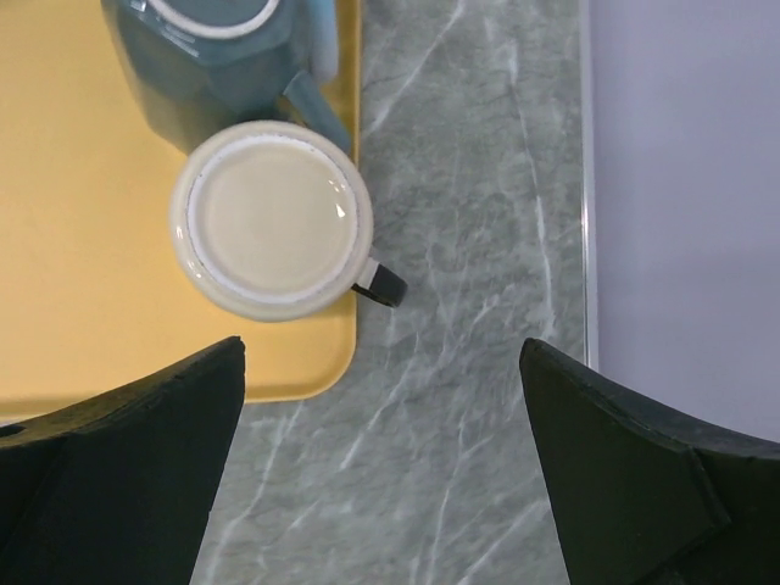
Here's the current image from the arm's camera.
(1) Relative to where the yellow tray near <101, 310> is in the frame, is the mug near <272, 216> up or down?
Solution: Up.
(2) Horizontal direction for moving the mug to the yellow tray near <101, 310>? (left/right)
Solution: Left.
